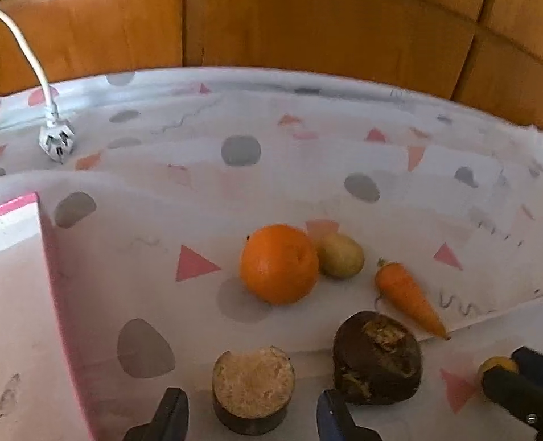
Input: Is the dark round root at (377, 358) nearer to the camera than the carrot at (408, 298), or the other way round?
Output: The dark round root
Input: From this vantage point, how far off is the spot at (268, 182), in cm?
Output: About 26.0cm
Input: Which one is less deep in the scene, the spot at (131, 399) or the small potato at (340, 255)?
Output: The spot at (131, 399)
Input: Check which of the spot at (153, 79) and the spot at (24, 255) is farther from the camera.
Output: The spot at (153, 79)
